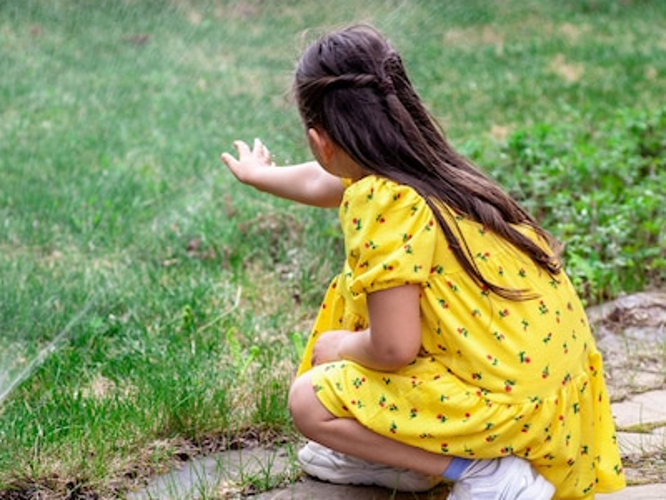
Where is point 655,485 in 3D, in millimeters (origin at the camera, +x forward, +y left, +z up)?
(2784, -703, -514)

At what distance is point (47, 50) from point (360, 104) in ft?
17.8

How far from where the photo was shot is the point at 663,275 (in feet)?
14.1

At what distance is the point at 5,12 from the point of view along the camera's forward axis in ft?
28.3

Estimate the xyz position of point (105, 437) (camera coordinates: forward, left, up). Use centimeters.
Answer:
(284, 50, -42)

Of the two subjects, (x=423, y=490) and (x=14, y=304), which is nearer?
(x=423, y=490)

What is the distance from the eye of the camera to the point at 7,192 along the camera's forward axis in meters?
4.88

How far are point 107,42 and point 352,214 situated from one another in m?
5.69

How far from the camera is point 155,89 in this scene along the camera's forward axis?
22.4 ft

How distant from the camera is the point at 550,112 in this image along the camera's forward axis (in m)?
6.53

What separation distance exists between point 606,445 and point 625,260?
1729 millimetres

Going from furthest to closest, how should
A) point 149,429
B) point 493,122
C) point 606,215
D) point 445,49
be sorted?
point 445,49, point 493,122, point 606,215, point 149,429

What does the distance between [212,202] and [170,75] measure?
8.29 feet

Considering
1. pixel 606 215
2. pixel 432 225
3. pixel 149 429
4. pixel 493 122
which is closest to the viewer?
pixel 432 225

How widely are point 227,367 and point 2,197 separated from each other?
1857 mm

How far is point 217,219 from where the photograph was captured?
4.54m

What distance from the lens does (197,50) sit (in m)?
8.03

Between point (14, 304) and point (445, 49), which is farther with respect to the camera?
point (445, 49)

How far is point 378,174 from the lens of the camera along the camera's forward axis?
2.44 m

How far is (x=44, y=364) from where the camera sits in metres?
3.40

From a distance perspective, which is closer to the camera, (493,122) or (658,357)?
(658,357)

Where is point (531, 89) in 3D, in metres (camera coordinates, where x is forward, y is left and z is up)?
(7.07, -1.10, 0.89)

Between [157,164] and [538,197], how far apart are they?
1.60 m
